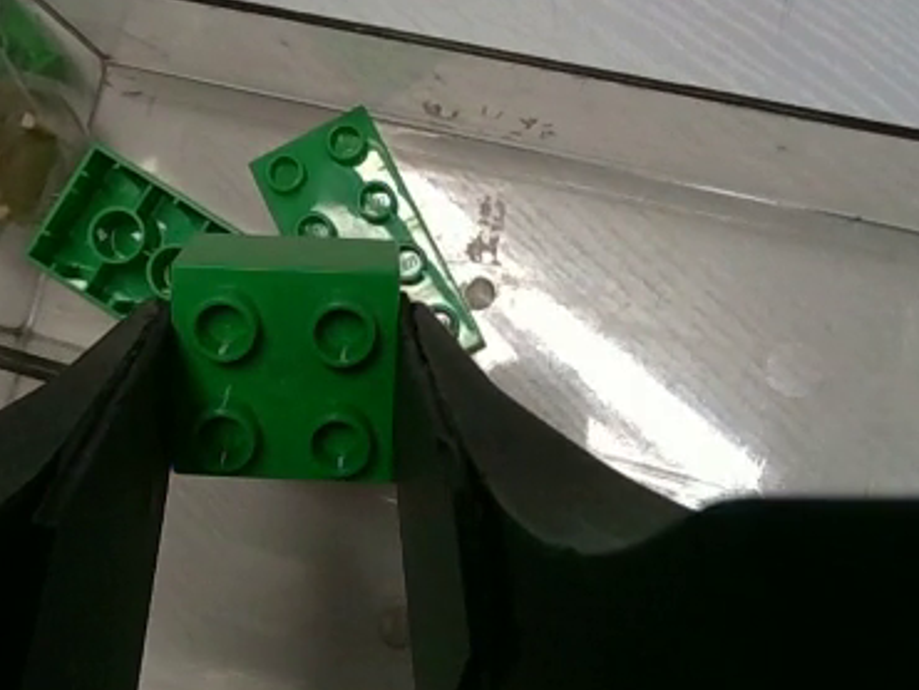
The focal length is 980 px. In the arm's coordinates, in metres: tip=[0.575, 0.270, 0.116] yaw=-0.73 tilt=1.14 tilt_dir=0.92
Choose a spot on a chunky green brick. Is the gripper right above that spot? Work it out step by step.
Chunky green brick: pixel (286, 323)
Spot straight below the gripper: (287, 323)
Offset right in the image ≈ 0.004 m
Offset up in the image ≈ -0.002 m
Image right, in the arm's axes = (cos(yaw), sin(yaw)) = (cos(-0.73), sin(-0.73)) = (0.745, -0.667)
Image up, in the arm's axes = (-sin(yaw), cos(yaw)) = (0.667, 0.745)
Move = offset right * image right + offset up * image up = 0.004 * (0.745, -0.667) + (-0.002) * (0.667, 0.745) = (0.002, -0.004) m
Goal = tip + move = (0.575, 0.270) + (0.002, -0.004) = (0.577, 0.266) m
Length of the move = sqrt(0.002^2 + (-0.004)^2) = 0.004 m
Lined up (within 0.02 m)? 0.004 < 0.02, so yes
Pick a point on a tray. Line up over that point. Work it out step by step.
Tray: pixel (743, 294)
Spot straight below the gripper: (287, 323)
Offset right in the image ≈ 0.088 m
Offset up in the image ≈ 0.017 m
Image right, in the arm's axes = (cos(yaw), sin(yaw)) = (cos(-0.73), sin(-0.73)) = (0.745, -0.667)
Image up, in the arm's axes = (-sin(yaw), cos(yaw)) = (0.667, 0.745)
Move = offset right * image right + offset up * image up = 0.088 * (0.745, -0.667) + 0.017 * (0.667, 0.745) = (0.077, -0.046) m
Goal = tip + move = (0.575, 0.270) + (0.077, -0.046) = (0.652, 0.224) m
Length of the move = sqrt(0.077^2 + (-0.046)^2) = 0.090 m
Already lined up (within 0.02 m)? 0.090 >= 0.02, so no
